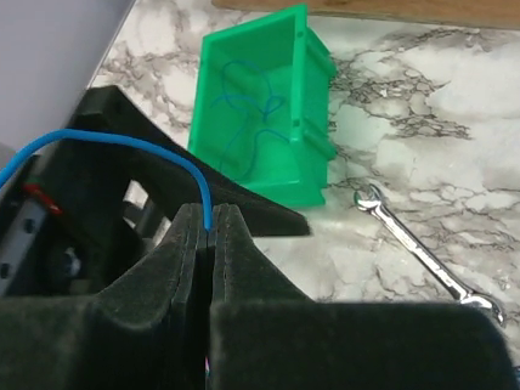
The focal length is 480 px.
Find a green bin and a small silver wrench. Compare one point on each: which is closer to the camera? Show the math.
Green bin: at (260, 123), depth ≈ 51.9 cm
Small silver wrench: at (371, 203), depth ≈ 41.7 cm
Comparison: 41.7 < 51.9
Answer: small silver wrench
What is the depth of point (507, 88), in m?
0.389
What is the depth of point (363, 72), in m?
0.472
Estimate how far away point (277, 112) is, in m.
0.511
